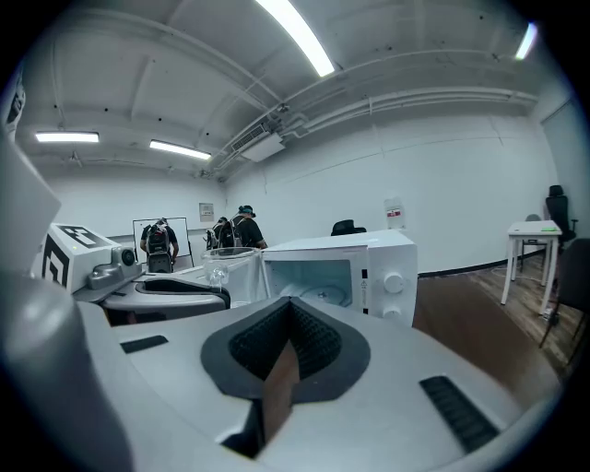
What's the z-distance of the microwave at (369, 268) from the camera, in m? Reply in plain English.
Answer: The distance between the lens and the microwave at (369, 268) is 0.26 metres.
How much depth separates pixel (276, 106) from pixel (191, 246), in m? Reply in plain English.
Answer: The additional distance from the camera to pixel (191, 246), beyond pixel (276, 106), is 1.60 metres.
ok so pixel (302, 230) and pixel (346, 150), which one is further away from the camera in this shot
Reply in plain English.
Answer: Looking at pixel (302, 230) and pixel (346, 150), the one further back is pixel (302, 230).
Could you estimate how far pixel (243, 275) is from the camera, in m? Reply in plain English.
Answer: The camera sees pixel (243, 275) at a depth of 0.40 metres.
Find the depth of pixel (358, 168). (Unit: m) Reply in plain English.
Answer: Judging by eye, pixel (358, 168) is 2.14 metres from the camera.
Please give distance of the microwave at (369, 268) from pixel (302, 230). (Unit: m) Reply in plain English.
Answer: The Euclidean distance from the microwave at (369, 268) to pixel (302, 230) measures 2.55 metres.
